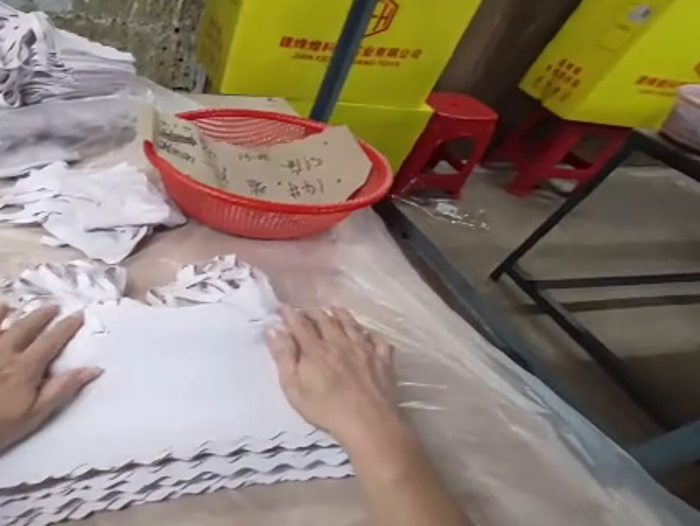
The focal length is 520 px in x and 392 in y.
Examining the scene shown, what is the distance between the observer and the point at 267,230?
2.099 feet

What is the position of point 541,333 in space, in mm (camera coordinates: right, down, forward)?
(573, 299, 1856)

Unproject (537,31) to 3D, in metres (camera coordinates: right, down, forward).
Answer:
(0.665, -1.160, 2.288)

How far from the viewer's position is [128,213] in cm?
57.9

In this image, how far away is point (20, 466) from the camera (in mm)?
280

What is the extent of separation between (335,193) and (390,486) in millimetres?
486

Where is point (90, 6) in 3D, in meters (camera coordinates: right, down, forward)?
(-0.814, -1.085, 1.554)

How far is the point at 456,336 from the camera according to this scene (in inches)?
23.26

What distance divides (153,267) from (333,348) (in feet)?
0.834

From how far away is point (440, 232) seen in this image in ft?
7.192

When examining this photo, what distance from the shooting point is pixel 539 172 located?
2.784m

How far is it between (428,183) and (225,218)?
1769 millimetres

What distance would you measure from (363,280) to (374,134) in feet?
4.411

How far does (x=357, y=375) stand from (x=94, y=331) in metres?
0.198

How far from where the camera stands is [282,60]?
56.73 inches

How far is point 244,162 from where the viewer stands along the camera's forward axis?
0.715m

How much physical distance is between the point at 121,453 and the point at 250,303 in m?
0.183

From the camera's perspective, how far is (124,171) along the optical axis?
2.168ft
